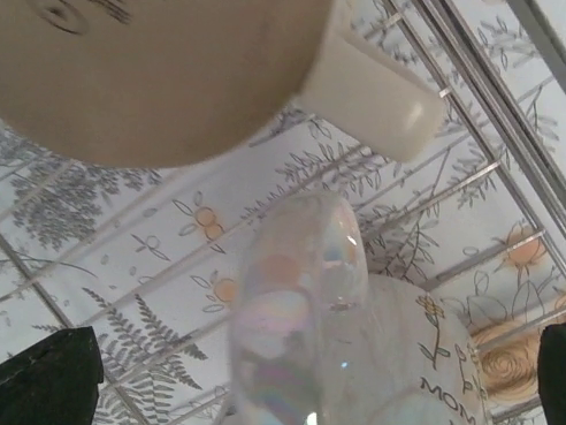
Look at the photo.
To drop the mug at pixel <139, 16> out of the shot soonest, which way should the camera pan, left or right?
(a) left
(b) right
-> (b) right
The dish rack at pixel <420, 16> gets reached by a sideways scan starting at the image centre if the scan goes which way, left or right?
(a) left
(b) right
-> (b) right
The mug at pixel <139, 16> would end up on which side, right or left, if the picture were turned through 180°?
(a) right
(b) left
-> (a) right
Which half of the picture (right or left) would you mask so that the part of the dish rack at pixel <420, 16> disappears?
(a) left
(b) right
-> (b) right
